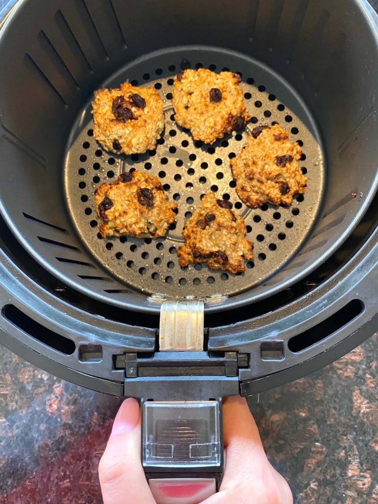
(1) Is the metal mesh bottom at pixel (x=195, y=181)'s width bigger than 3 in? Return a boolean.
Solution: True
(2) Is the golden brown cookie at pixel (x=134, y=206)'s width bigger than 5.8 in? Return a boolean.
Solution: False
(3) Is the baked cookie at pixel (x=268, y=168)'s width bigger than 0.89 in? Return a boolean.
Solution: True
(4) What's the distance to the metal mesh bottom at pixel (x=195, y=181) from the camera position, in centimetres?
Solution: 36.3 cm
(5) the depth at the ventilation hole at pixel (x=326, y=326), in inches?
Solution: 10.5 in
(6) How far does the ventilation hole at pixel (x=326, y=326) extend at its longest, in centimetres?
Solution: 4.8 cm
